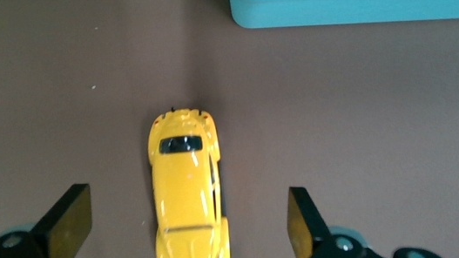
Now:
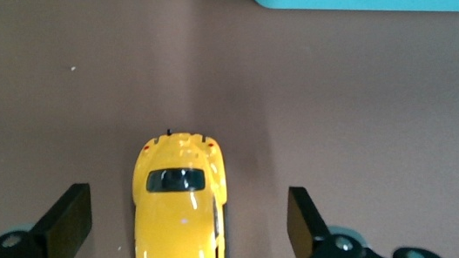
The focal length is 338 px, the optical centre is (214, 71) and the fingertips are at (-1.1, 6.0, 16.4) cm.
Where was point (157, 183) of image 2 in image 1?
[166, 148]
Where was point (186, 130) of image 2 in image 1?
[186, 106]
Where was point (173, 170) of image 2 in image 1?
[178, 138]
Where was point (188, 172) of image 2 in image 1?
[189, 138]
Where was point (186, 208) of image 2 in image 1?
[189, 165]
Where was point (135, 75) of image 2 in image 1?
[142, 73]
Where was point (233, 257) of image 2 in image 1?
[227, 197]
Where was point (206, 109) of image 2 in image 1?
[201, 94]
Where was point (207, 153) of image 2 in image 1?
[203, 124]
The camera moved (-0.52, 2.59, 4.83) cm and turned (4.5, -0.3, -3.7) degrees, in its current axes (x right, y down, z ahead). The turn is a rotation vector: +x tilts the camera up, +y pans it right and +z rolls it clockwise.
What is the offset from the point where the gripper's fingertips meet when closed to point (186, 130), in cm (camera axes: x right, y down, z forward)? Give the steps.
Same point in image 1: (186, 106)
Lens distortion: small
With the camera's turn undone = (186, 106) rotated by (-4.5, 0.3, 3.7) degrees = (184, 131)
Shift in x = 184 − 186 = -2 px, too small to triangulate
Depth ≈ 18.4 cm
Right of the camera = (x − centre x) × depth ÷ focal length = (186 − 214) × 18.4 ÷ 338 = -1.5 cm
Down from the camera = (y − centre y) × depth ÷ focal length = (130 − 71) × 18.4 ÷ 338 = 3.2 cm
From the fingertips = (right, down, depth) − fingertips = (-1.5, 3.2, 18.4) − (-1.1, 6.0, 16.4) = (-0.4, -2.8, 2.0) cm
Between the fingers? no
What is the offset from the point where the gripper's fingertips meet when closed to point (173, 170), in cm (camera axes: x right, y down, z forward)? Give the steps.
Same point in image 1: (178, 138)
Lens distortion: small
With the camera's turn undone = (178, 138) rotated by (-4.5, 0.3, 3.7) degrees = (174, 164)
Shift in y = 164 − 170 = -6 px, too small to triangulate
Depth ≈ 15.1 cm
Right of the camera = (x − centre x) × depth ÷ focal length = (173 − 214) × 15.1 ÷ 338 = -1.8 cm
Down from the camera = (y − centre y) × depth ÷ focal length = (170 − 71) × 15.1 ÷ 338 = 4.4 cm
From the fingertips = (right, down, depth) − fingertips = (-1.8, 4.4, 15.1) − (-1.1, 6.0, 16.4) = (-0.7, -1.6, -1.3) cm
Between the fingers? maybe
